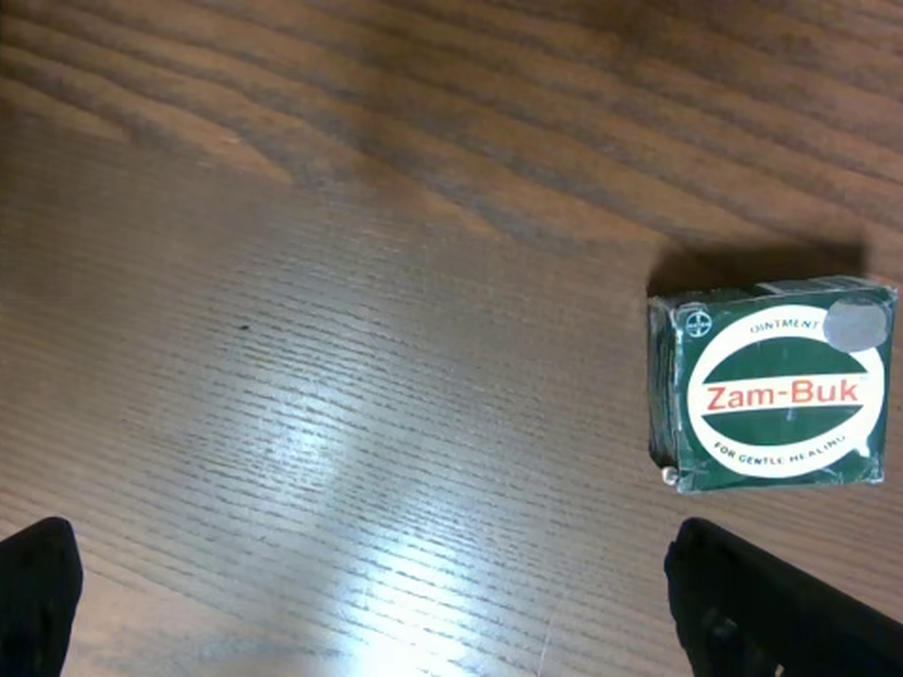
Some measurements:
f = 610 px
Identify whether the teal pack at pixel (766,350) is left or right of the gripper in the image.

Right, judging by the image.

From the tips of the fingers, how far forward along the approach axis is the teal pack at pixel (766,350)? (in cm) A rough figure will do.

9 cm from the fingertips.

